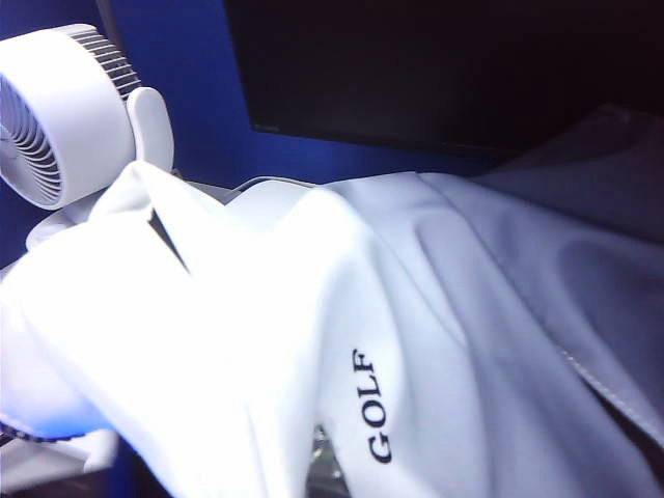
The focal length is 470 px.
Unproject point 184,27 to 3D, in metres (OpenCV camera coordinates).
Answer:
(-0.213, -0.305, 0.657)

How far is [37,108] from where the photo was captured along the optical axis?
50.9 centimetres

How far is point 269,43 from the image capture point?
463 mm

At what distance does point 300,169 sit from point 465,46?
35.5 centimetres

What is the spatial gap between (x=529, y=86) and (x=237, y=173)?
0.501 m

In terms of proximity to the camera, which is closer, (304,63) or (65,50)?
(304,63)

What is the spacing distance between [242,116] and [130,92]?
158 millimetres

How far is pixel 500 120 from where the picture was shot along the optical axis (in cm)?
41.1

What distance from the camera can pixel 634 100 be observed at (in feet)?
1.159

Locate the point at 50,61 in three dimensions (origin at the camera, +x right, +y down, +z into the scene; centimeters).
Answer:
(-33.8, -21.8, 55.5)

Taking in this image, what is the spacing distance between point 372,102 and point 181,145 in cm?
45.2

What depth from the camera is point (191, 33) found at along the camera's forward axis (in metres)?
0.658

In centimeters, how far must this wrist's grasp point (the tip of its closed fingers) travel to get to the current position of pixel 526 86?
37.0

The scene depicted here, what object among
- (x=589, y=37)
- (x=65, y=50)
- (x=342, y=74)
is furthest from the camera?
(x=65, y=50)

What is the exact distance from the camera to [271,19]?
1.467 feet

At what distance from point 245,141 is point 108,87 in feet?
0.667

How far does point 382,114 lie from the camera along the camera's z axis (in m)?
0.462

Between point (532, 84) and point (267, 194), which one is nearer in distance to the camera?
point (532, 84)

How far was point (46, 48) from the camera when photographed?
0.567 meters

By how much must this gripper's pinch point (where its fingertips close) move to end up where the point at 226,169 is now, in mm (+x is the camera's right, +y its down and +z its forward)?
(-174, -165, 680)

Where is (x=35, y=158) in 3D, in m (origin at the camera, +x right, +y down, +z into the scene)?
(-0.355, -0.105, 0.556)

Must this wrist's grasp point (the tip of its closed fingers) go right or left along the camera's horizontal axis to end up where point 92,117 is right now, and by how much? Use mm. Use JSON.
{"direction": "left", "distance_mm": 270}

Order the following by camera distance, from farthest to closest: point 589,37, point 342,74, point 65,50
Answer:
point 65,50, point 342,74, point 589,37

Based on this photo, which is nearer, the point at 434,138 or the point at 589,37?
the point at 589,37

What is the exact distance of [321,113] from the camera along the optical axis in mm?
492

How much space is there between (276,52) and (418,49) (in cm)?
14.5
